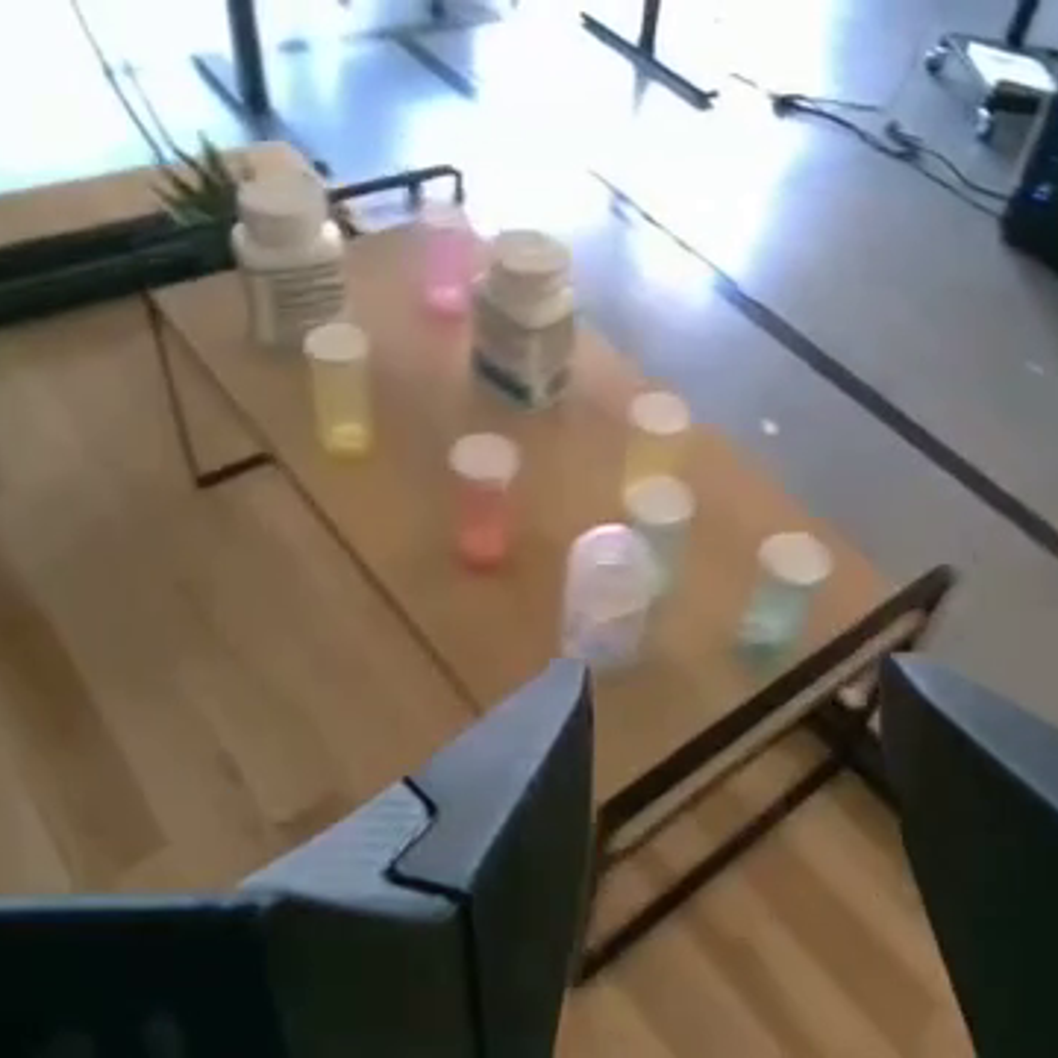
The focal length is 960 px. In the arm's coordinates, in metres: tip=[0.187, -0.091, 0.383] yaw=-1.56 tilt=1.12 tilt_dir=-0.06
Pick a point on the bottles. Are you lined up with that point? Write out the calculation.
Bottles: pixel (524, 312)
Spot straight below the gripper: below the picture
Offset right in the picture ≈ -0.053 m
Offset up in the picture ≈ 0.331 m
Picture right, in the arm's axes = (cos(yaw), sin(yaw)) = (cos(-1.56), sin(-1.56)) = (0.011, -1.000)
Picture up, in the arm's axes = (-sin(yaw), cos(yaw)) = (1.000, 0.011)
Move = offset right * picture right + offset up * picture up = -0.053 * (0.011, -1.000) + 0.331 * (1.000, 0.011) = (0.330, 0.057) m
Goal = tip + move = (0.187, -0.091) + (0.330, 0.057) = (0.517, -0.034) m
Distance to move = sqrt(0.330^2 + 0.057^2) = 0.335 m
Lined up (within 0.02 m)? 0.335 >= 0.02, so no
